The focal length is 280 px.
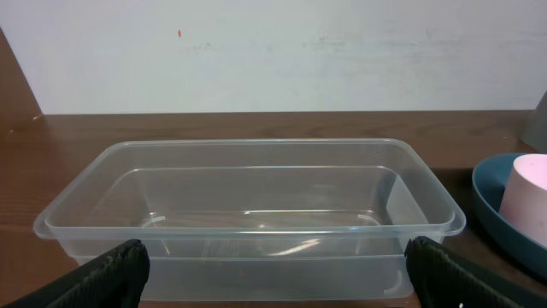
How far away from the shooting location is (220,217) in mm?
336

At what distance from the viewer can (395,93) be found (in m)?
0.590

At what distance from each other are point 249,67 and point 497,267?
0.497 m

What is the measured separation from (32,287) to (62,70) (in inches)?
19.50

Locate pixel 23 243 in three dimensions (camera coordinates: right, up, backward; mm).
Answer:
(-285, -100, -311)

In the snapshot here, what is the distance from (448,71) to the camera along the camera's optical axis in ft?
1.847

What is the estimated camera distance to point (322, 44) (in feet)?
1.786

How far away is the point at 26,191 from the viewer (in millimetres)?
394

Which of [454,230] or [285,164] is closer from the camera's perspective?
[454,230]

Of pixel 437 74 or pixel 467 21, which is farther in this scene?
pixel 437 74

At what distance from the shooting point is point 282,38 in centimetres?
54.0

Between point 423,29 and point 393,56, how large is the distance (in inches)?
2.68

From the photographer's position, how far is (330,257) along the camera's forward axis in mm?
212

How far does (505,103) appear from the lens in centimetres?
59.5

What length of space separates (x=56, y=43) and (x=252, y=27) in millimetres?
400

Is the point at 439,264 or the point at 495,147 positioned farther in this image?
the point at 495,147

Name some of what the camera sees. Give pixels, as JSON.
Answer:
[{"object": "clear tub", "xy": [249, 205]}]

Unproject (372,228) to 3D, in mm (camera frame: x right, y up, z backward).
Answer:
(66, -50, -191)
